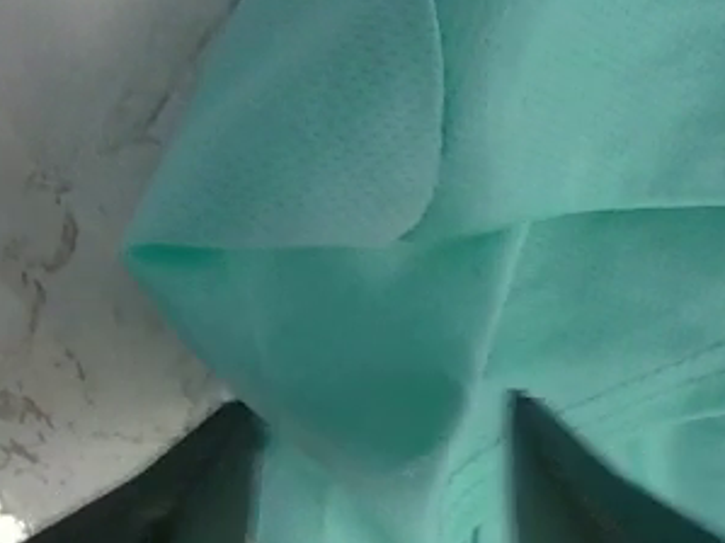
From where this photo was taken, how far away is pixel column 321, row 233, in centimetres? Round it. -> Depth: 13 centimeters.
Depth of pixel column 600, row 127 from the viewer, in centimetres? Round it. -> 15 centimeters from the camera.
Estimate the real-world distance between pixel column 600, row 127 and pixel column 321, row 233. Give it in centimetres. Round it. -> Approximately 5 centimeters.
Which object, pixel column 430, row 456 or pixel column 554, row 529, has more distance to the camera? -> Pixel column 430, row 456, I'd say.
